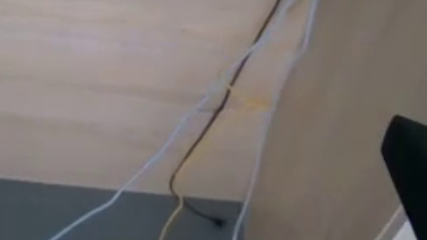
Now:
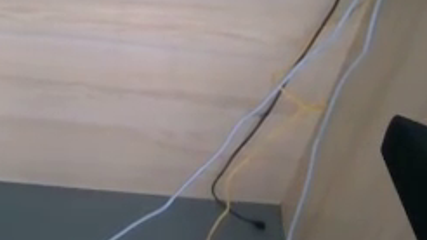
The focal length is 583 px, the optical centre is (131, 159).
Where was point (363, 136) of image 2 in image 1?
[306, 132]
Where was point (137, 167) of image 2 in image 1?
[95, 162]
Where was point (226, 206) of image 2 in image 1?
[180, 201]
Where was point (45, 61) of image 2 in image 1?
out of view
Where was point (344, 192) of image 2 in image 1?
[288, 188]
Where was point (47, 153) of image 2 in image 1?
[5, 147]
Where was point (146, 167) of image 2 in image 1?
[104, 163]
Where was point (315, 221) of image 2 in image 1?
[265, 218]
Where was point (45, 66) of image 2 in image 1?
out of view
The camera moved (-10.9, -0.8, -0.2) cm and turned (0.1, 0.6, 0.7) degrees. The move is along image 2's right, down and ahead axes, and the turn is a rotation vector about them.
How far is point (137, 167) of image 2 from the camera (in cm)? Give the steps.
In image 1: (95, 162)
Lens distortion: small
With the camera's turn undone = (95, 162) rotated by (-0.1, -0.6, -0.7) degrees = (89, 163)
Parallax in x = 89 − 137 = -48 px
Pixels from centre = 89 − 131 = -42 px
Depth = (focal length × move right − pixels from centre × move ahead) ÷ parallax = (583 × (-10.9) − (-42) × (-0.2)) ÷ (-48) = (-6354.7 − 8.4) ÷ (-48) = -6363.1 ÷ (-48) = 132.6 cm
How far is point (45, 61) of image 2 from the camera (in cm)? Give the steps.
In image 1: out of view, so can't triangulate
Estimated depth ≈ 109.9 cm
